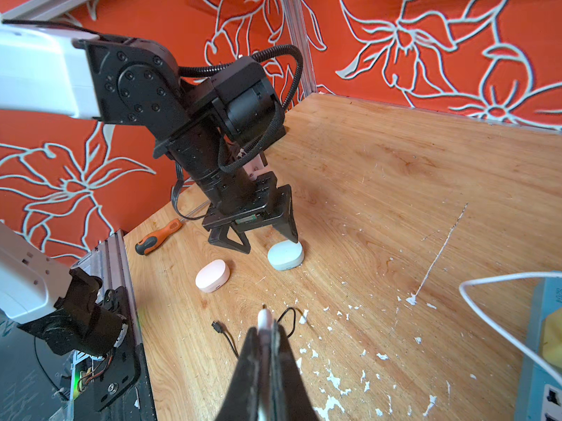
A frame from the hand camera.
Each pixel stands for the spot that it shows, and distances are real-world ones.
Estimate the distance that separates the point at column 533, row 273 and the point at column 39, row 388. They're about 75.7cm apart.
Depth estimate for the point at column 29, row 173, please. About 47.7cm.
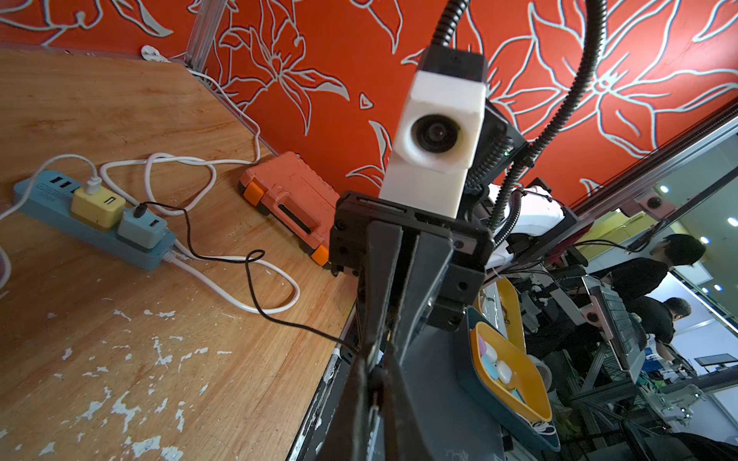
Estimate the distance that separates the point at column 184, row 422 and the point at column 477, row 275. They're about 36.5cm apart.
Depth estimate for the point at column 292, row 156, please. About 66.8cm.
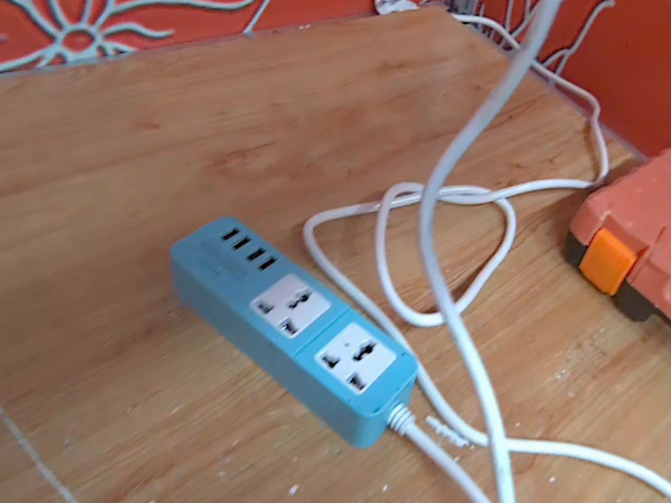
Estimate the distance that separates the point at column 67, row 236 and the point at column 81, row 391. They're about 11.3cm apart.
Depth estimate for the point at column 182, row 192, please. About 45.2cm.
